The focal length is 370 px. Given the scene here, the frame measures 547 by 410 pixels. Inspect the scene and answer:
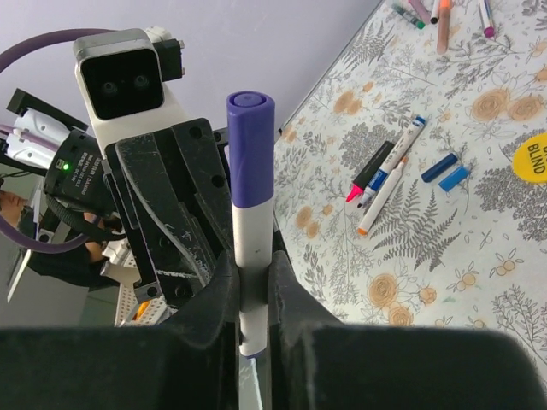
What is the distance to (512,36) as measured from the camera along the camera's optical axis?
1.410ft

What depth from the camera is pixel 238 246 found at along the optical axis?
116 mm

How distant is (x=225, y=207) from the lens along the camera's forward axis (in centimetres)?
19.0

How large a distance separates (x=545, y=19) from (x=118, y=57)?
1.454 ft

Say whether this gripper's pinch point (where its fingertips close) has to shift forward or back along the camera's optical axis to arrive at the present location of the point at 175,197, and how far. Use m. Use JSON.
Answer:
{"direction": "forward", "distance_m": 0.041}

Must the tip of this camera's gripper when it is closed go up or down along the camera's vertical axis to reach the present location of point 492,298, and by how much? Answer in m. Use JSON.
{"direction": "down", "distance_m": 0.063}

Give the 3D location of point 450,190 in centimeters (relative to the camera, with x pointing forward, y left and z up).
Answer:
(41.1, -19.3, 1.6)

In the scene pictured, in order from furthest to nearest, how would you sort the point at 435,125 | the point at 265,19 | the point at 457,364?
the point at 265,19 > the point at 435,125 > the point at 457,364

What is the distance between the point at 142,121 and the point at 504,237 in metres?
0.326

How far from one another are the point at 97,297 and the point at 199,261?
8.840 ft

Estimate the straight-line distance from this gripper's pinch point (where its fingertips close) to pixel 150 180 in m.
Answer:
0.079

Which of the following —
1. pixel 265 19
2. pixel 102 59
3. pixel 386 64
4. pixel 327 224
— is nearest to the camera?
pixel 102 59

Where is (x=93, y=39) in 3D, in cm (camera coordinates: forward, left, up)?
(19.7, 9.8, 9.0)

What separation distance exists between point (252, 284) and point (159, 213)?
0.323ft

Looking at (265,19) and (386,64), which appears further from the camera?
(265,19)

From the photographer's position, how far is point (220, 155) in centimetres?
21.4

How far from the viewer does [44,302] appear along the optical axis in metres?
2.221

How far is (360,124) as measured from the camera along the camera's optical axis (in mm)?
593

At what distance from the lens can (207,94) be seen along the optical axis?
835 millimetres

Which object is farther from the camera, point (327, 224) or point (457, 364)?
point (327, 224)

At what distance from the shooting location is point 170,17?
2.390ft

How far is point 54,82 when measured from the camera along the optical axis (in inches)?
28.90

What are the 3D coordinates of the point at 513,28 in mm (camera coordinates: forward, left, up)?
(433, -274, 202)

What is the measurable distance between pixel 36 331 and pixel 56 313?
2.663m

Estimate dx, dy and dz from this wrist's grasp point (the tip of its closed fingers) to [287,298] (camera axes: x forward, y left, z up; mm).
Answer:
(-58, -11, -3)

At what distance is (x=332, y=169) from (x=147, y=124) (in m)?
0.420
